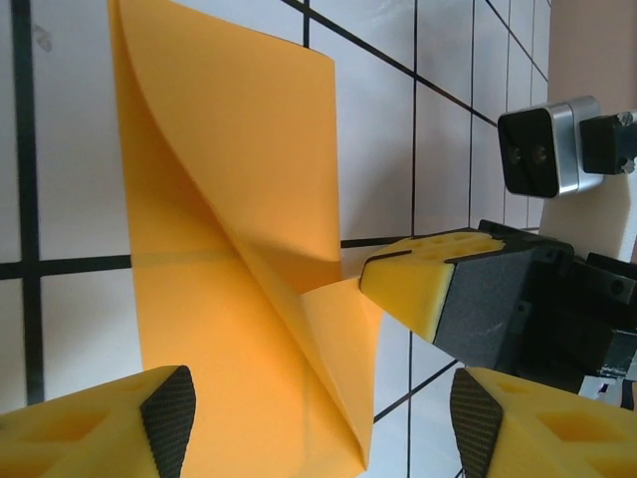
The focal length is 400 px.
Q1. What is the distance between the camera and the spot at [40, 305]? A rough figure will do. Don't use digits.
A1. ten centimetres

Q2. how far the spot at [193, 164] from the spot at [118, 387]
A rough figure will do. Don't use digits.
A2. seven centimetres

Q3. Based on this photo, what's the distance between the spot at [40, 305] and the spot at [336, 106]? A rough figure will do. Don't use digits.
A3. fourteen centimetres

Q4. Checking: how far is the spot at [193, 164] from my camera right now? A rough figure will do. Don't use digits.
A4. thirteen centimetres

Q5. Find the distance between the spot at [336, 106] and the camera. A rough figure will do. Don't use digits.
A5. eighteen centimetres

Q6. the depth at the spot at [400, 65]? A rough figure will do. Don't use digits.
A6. twenty-three centimetres

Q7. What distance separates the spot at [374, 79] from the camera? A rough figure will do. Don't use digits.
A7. twenty-one centimetres

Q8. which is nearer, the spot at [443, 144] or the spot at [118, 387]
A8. the spot at [118, 387]

